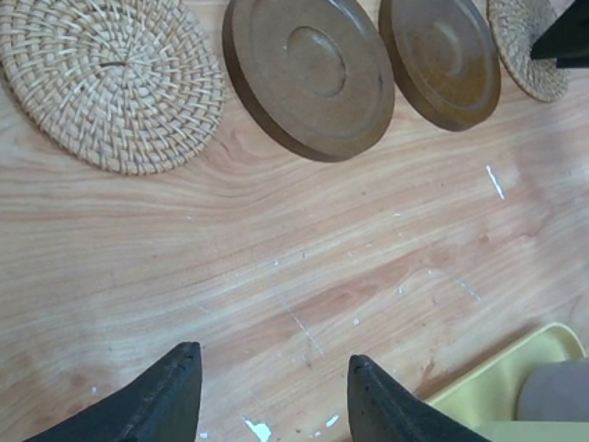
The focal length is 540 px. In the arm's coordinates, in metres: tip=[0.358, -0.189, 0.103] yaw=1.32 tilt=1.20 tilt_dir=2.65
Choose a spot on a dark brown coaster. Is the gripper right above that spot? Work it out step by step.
Dark brown coaster: pixel (435, 31)
Going straight down, the gripper lands at: (157, 382)
Offset right in the picture: about 0.166 m
Offset up in the picture: about 0.242 m
Picture right, in the arm's axes = (cos(yaw), sin(yaw)) = (cos(1.32), sin(1.32)) = (0.248, 0.969)
Picture up, in the arm's axes = (-sin(yaw), cos(yaw)) = (-0.969, 0.248)
Move = offset right * picture right + offset up * picture up = 0.166 * (0.248, 0.969) + 0.242 * (-0.969, 0.248) = (-0.193, 0.221) m
Goal = tip + move = (0.358, -0.189) + (-0.193, 0.221) = (0.165, 0.032) m
Length of the move = sqrt((-0.193)^2 + 0.221^2) = 0.293 m
Lined up (within 0.02 m)? 0.293 >= 0.02, so no
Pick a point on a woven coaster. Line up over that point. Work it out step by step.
Woven coaster: pixel (110, 64)
Going straight down, the gripper lands at: (157, 382)
Offset right in the picture: about -0.038 m
Offset up in the picture: about 0.131 m
Picture right, in the arm's axes = (cos(yaw), sin(yaw)) = (cos(1.32), sin(1.32)) = (0.248, 0.969)
Picture up, in the arm's axes = (-sin(yaw), cos(yaw)) = (-0.969, 0.248)
Move = offset right * picture right + offset up * picture up = -0.038 * (0.248, 0.969) + 0.131 * (-0.969, 0.248) = (-0.136, -0.004) m
Goal = tip + move = (0.358, -0.189) + (-0.136, -0.004) = (0.222, -0.193) m
Length of the move = sqrt((-0.136)^2 + (-0.004)^2) = 0.136 m
Lined up already (within 0.02 m)? 0.136 >= 0.02, so no
